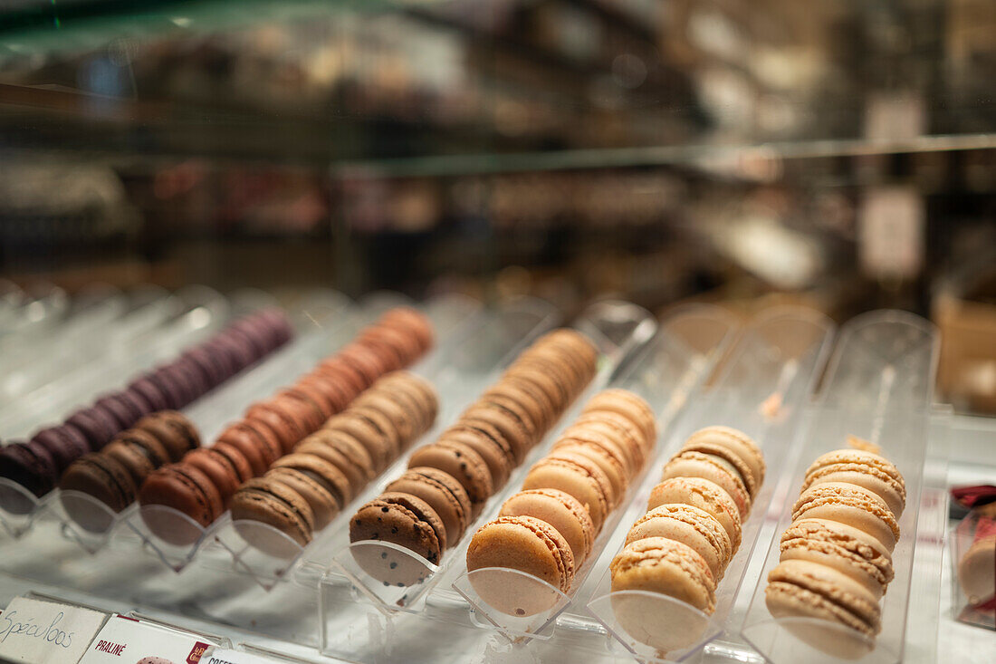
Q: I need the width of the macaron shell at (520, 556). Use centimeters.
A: 4.6 cm
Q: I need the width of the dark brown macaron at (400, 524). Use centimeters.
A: 4.2 cm
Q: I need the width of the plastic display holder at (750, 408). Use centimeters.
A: 6.7 cm
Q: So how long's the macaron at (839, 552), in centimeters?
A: 4.7 cm
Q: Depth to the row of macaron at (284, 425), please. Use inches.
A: 24.4 in
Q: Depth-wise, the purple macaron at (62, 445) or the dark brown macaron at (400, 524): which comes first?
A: the dark brown macaron
